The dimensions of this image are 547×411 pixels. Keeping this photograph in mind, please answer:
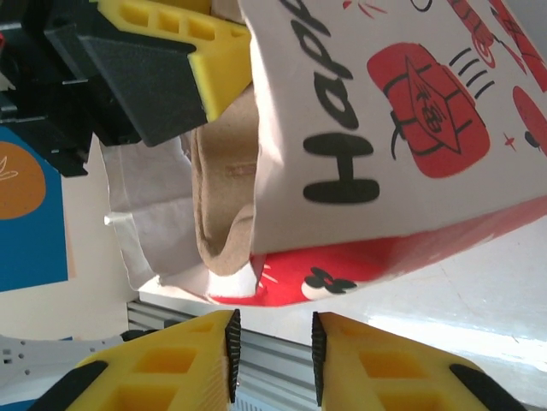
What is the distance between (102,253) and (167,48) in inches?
31.56

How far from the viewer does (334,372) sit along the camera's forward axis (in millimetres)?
65

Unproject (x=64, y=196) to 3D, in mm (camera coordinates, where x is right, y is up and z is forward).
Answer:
(-473, 21, 760)

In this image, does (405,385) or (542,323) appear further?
(542,323)

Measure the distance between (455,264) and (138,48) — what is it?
0.933ft

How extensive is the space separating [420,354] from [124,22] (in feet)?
0.426

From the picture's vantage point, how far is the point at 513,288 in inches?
10.04

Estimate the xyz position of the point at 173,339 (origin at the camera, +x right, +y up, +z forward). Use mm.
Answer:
(-21, -29, 72)

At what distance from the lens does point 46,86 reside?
12.4 cm

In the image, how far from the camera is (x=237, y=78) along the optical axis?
0.446ft

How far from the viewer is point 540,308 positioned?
244mm

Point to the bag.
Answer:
(385,129)

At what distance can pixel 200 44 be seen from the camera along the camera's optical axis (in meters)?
0.119

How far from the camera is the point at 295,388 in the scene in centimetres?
42.9

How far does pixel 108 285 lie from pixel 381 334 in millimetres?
855

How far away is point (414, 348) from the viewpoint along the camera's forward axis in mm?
69

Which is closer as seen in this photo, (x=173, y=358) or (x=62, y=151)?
(x=173, y=358)

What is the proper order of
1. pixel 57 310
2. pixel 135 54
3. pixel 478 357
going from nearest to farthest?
1. pixel 135 54
2. pixel 478 357
3. pixel 57 310
